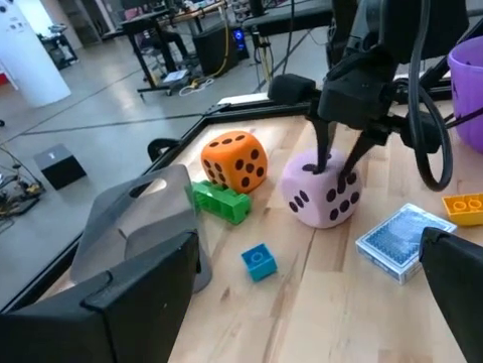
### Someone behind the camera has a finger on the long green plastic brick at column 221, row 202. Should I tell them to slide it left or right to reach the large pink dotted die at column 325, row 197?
right

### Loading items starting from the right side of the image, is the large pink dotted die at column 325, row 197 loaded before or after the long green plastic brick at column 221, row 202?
before

